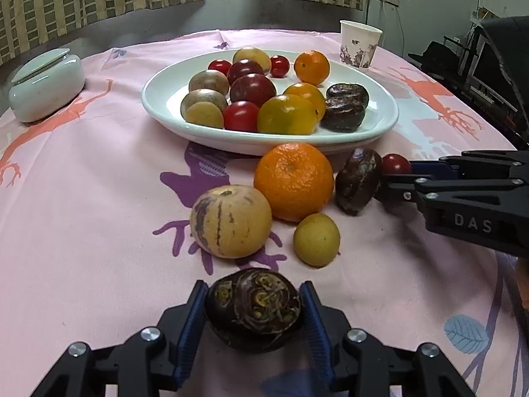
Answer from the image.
Operator: Sweeping your gaze from the left side of the picture, which of the dark chestnut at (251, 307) or the white jar would you notice earlier?
Robot: the white jar
Operator: To nest the dark chestnut onto the white jar, which horizontal direction must the dark chestnut move as the camera sees it: left or right?
Robot: left
Operator: Would the dark chestnut need a longer hook than the white jar to pull it in to the camera?
Robot: no
Operator: If the camera pans left, will the plate at (164, 92) drift toward the middle of the frame?
Robot: yes
